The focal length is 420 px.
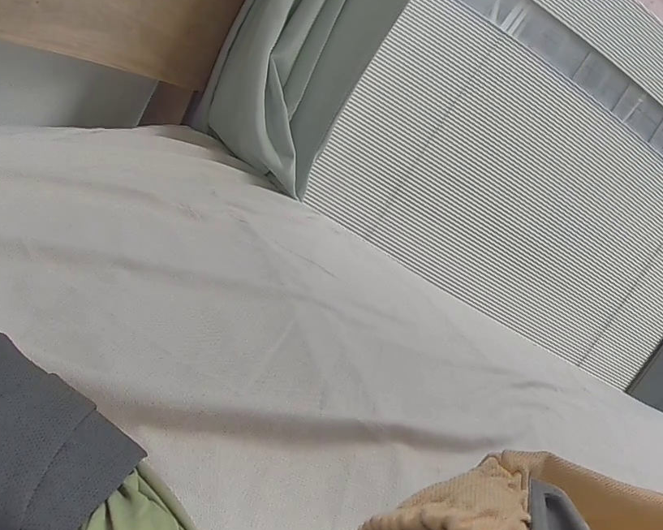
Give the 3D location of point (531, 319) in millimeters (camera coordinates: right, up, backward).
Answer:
(571, -163, -1128)

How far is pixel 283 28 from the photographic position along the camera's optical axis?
35.12 inches

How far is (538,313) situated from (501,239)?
0.851 feet

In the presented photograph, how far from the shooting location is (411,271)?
1035mm

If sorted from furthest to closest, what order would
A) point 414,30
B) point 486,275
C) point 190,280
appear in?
point 486,275, point 414,30, point 190,280

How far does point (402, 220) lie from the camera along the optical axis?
3.639 feet

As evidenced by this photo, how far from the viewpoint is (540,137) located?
100.7cm

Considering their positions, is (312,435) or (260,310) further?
(260,310)

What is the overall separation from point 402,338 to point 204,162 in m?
0.511

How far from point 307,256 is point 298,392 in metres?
0.371

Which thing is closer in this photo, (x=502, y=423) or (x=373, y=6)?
(x=502, y=423)

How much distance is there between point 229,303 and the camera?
0.473 meters

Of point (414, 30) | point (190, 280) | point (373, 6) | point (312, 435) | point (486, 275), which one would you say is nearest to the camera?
point (312, 435)

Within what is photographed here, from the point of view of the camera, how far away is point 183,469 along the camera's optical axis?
10.48 inches

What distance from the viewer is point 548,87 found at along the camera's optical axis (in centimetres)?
97.3

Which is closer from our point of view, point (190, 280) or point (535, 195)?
point (190, 280)

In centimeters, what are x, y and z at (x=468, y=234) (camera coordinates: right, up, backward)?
(36.2, 8.3, -109.4)

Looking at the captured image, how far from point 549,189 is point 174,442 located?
1078mm

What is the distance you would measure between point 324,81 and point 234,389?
2.604ft

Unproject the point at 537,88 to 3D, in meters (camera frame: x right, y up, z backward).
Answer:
(0.517, 0.485, -0.979)

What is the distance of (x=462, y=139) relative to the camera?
3.412 ft

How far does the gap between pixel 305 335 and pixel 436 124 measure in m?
0.759

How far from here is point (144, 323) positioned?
1.217 feet
